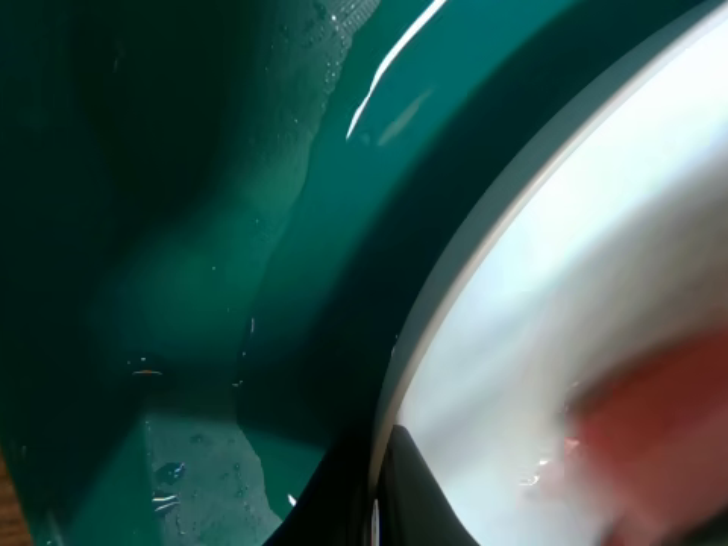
Q1. Quick check: how far is the tray floor located at (158, 228) from the spot at (605, 373)? Measure in centimeters.
A1. Just about 9.5 centimetres.

Q2. Say the depth of the spot at (534, 338). Measure in centimeters.
A2. 9.8 centimetres or so.

Q3. How far back from the lens is the tray floor located at (158, 228)? Measure in centimeters.
A3. Around 7.3 centimetres.

